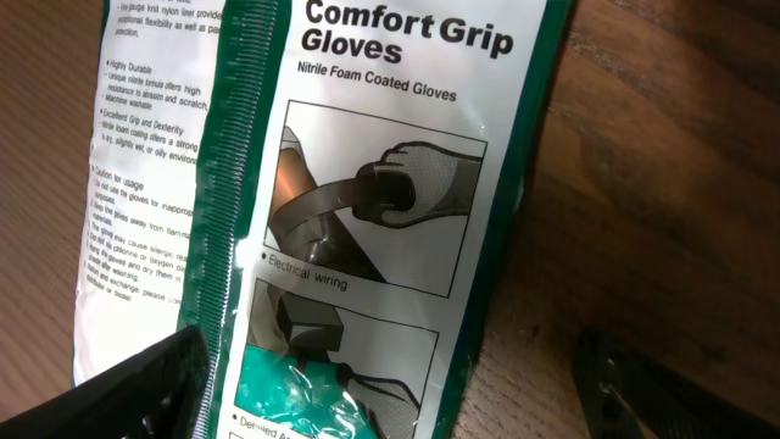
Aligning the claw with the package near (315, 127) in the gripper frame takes 1.8cm to the left and 5.0cm up.
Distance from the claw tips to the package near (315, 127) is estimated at 6.0cm.
